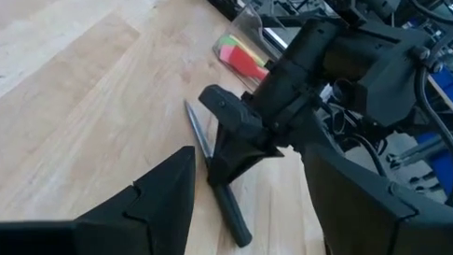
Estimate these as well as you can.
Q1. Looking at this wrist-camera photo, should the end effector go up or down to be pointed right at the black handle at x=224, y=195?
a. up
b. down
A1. b. down

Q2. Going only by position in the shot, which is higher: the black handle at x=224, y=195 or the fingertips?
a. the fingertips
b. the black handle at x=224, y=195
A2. a. the fingertips

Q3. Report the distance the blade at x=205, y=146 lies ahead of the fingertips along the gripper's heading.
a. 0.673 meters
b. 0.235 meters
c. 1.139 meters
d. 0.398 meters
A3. b. 0.235 meters

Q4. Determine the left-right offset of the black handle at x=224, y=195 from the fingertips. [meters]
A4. left by 0.006 meters

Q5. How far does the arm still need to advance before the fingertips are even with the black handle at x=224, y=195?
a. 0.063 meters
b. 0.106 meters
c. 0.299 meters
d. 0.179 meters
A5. d. 0.179 meters

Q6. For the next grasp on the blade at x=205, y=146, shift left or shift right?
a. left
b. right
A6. a. left

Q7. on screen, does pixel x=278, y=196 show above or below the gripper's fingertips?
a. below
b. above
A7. a. below

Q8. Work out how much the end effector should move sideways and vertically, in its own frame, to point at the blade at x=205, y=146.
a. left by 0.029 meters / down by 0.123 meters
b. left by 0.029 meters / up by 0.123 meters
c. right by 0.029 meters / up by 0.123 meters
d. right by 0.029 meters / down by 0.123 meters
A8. a. left by 0.029 meters / down by 0.123 meters

